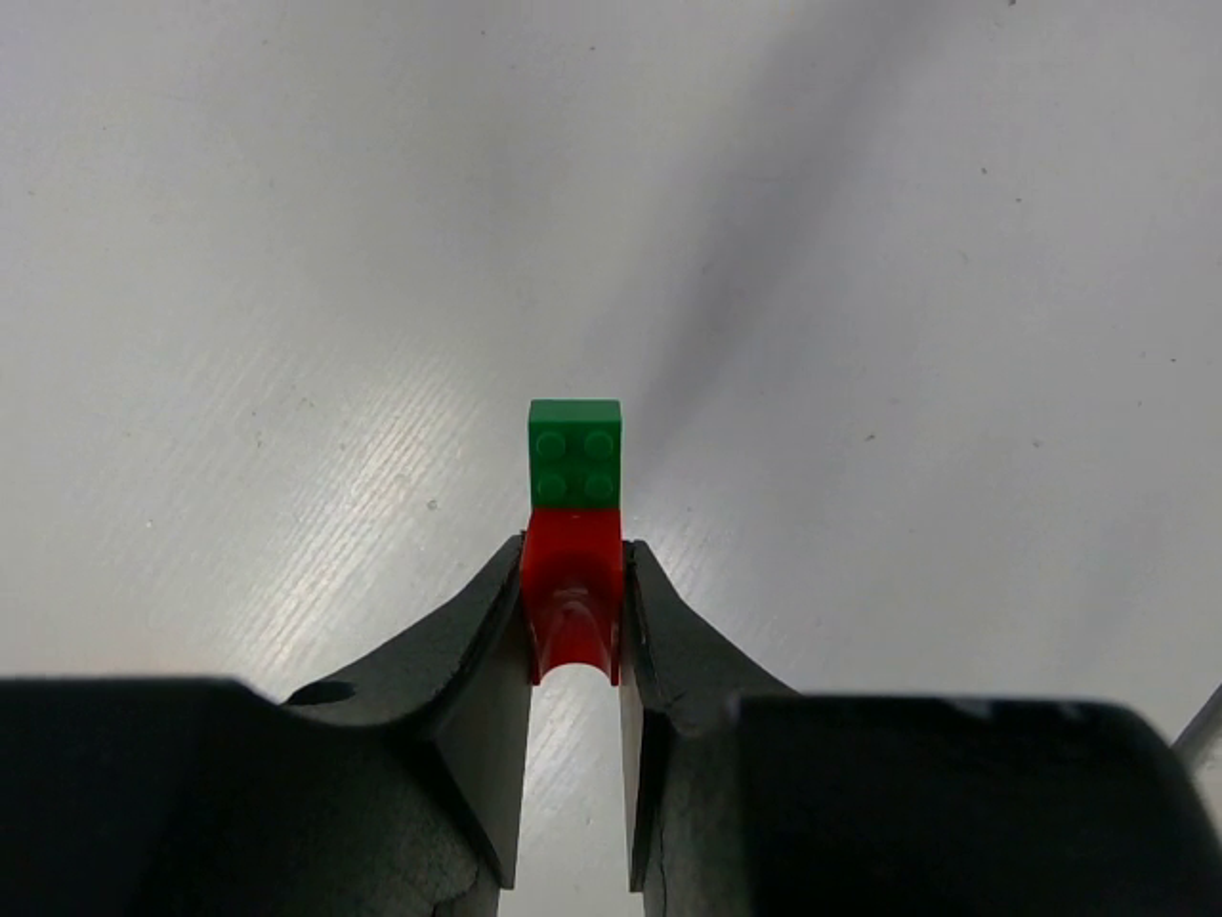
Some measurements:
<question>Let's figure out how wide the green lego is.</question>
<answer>0.6 in</answer>
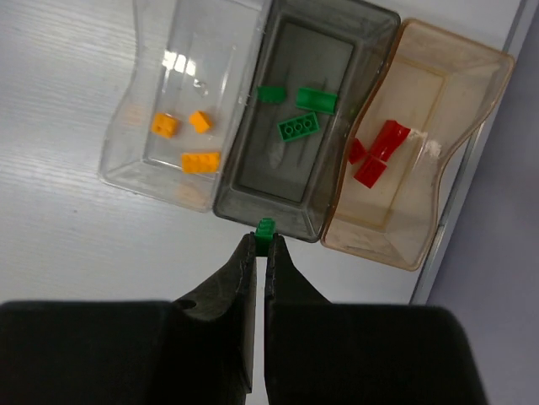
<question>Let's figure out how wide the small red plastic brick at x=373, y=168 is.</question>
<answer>0.7 in</answer>
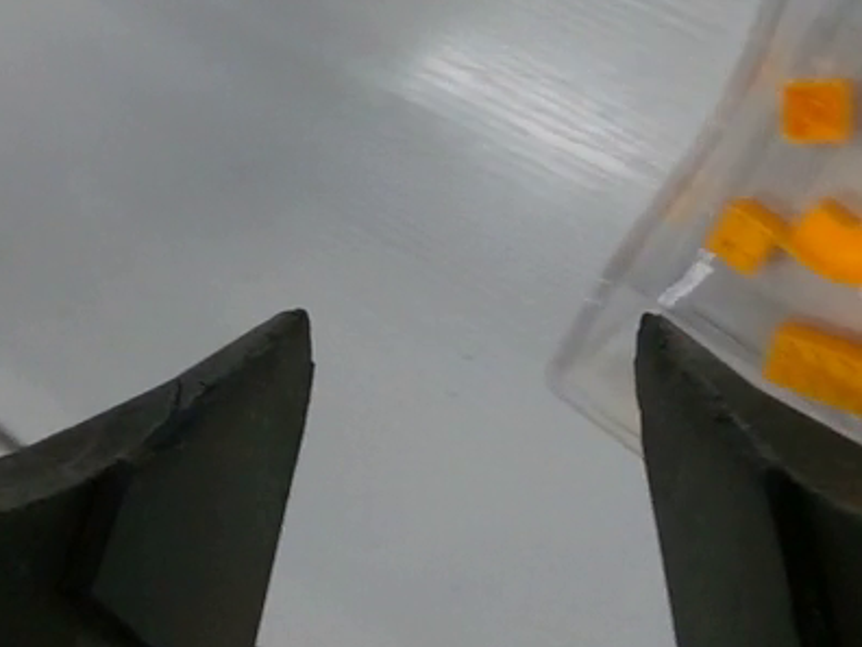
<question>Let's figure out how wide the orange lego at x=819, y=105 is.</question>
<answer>0.7 in</answer>
